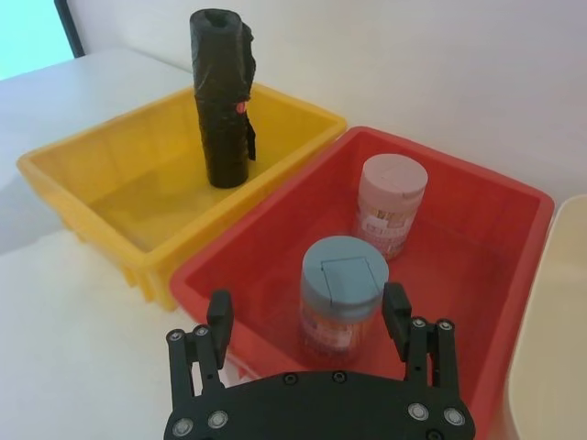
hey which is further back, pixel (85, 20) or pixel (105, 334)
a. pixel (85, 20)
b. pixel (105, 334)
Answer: a
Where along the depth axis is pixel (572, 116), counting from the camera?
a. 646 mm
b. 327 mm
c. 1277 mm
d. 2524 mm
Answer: b
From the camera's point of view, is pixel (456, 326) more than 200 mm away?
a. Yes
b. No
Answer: a
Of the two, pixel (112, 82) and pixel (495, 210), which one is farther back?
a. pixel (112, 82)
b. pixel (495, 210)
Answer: a
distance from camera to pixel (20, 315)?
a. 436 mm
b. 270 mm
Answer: b
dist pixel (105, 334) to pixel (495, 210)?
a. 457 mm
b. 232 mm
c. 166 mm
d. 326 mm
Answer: d
